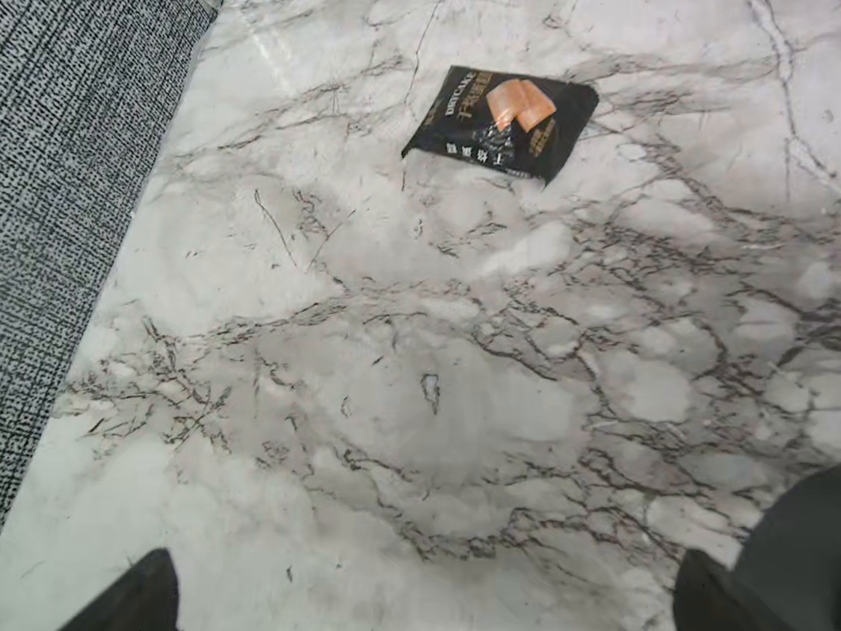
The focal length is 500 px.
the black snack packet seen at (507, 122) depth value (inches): 8.7
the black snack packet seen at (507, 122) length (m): 0.068
